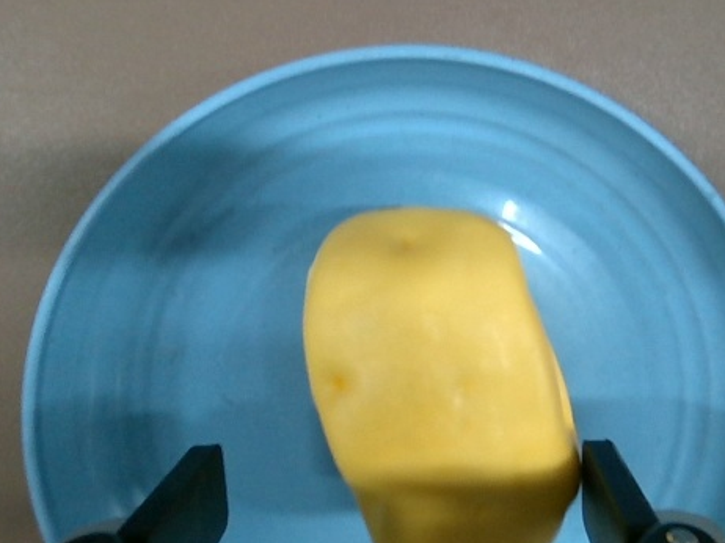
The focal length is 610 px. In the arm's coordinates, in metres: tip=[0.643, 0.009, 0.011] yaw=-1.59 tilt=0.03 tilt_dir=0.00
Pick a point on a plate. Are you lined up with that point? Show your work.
Plate: at (167, 341)
Going straight down, the gripper lands at: (404, 458)
Offset right in the image ≈ -0.063 m
Offset up in the image ≈ 0.033 m
Image right, in the arm's axes = (cos(yaw), sin(yaw)) = (cos(-1.59), sin(-1.59)) = (-0.019, -1.000)
Image up, in the arm's axes = (-sin(yaw), cos(yaw)) = (1.000, -0.019)
Move = offset right · image right + offset up · image up = -0.063 · (-0.019, -1.000) + 0.033 · (1.000, -0.019) = (0.034, 0.062) m
Target = tip + move = (0.643, 0.009) + (0.034, 0.062) = (0.677, 0.071) m
Length of the move = √(0.034² + 0.062²) = 0.071 m
Lined up (within 0.02 m)? 0.071 ≥ 0.02, so no
